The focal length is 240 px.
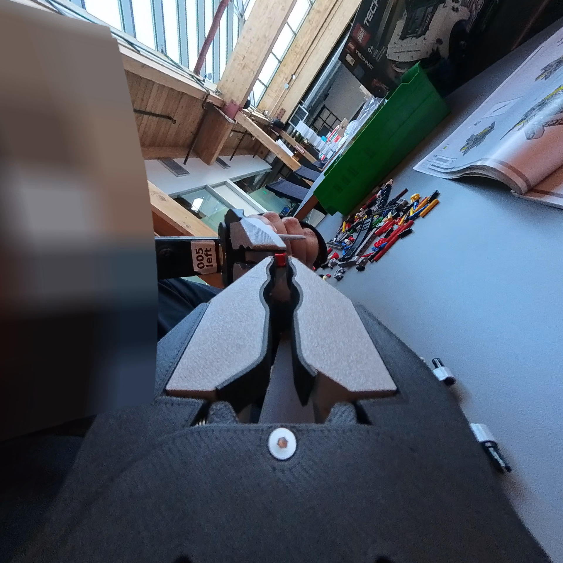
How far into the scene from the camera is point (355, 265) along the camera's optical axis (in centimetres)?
35.2

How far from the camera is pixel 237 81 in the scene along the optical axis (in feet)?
15.200

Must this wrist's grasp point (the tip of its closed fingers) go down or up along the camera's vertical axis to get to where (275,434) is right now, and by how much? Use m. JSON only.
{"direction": "down", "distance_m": 0.047}

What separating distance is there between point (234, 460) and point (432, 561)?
35mm

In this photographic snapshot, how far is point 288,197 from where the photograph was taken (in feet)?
4.493

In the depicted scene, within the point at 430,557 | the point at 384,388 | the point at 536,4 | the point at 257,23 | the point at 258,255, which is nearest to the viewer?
the point at 430,557

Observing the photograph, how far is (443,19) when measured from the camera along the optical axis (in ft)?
1.334

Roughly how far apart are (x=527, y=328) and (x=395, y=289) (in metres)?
0.115

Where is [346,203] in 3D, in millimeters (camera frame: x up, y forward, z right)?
(186, 565, 155)

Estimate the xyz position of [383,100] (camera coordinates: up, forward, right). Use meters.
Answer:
(0.446, 0.582, 0.251)

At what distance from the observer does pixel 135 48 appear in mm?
2935

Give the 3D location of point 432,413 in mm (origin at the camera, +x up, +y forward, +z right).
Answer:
(-33, 59, 38)

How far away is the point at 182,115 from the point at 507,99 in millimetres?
5385

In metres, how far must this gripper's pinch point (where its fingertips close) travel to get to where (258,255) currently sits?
0.059

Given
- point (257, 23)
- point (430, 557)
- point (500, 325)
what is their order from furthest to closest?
1. point (257, 23)
2. point (500, 325)
3. point (430, 557)

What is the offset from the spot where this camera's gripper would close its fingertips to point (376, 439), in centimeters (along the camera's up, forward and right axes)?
(-4.8, -10.2, 2.1)

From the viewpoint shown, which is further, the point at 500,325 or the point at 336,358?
the point at 500,325

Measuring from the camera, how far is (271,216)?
0.815 feet

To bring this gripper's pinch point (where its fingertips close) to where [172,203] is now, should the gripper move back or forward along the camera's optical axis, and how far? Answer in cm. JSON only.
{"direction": "forward", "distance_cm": 100.3}

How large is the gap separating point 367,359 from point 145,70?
4138 mm

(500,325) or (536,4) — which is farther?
(536,4)

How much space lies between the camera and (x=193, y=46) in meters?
4.621

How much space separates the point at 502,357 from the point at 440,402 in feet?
0.306

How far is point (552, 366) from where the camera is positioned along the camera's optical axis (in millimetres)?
103

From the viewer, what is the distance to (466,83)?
46.1 centimetres

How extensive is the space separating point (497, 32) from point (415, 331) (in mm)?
522

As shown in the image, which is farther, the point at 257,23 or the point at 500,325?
the point at 257,23
